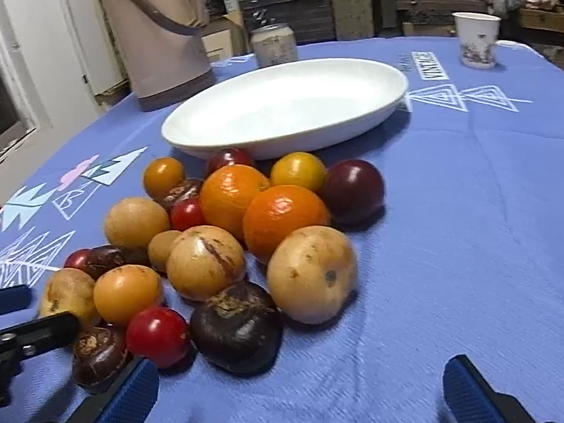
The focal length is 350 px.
[request] If the image were rotated 90 degrees clockwise, would the orange at 287,207 be below or above the paper cup?
[reply] Above.
[request] Suppose you stand behind the camera facing the same way. Which shoulder, left or right, is the paper cup closer to?
[reply] Right.
